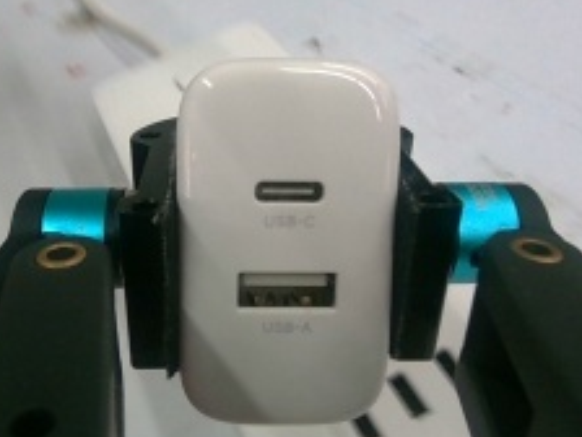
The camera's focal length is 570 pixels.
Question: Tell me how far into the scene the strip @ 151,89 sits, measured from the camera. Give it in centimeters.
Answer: roughly 24.6cm

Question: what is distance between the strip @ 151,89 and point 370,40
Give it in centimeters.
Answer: roughly 12.0cm

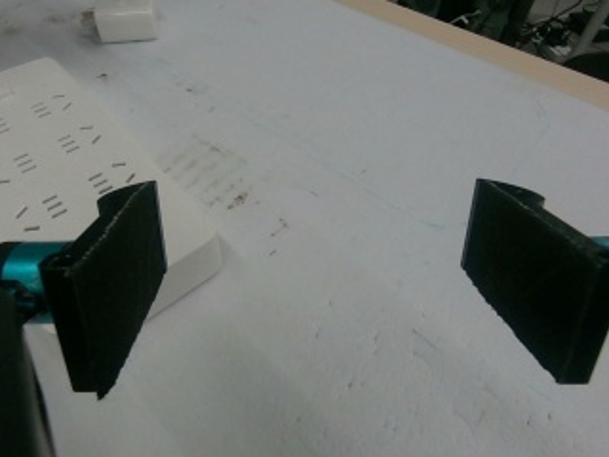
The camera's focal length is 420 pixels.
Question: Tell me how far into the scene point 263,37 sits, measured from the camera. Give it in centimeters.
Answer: roughly 37.9cm

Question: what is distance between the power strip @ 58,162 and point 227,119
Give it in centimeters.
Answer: roughly 12.1cm

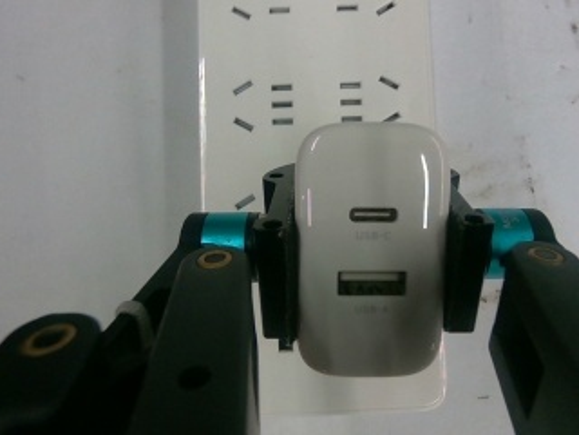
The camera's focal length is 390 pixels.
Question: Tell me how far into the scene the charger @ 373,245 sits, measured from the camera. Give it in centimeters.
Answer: roughly 8.2cm

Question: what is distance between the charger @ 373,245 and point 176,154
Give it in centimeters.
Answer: roughly 12.2cm

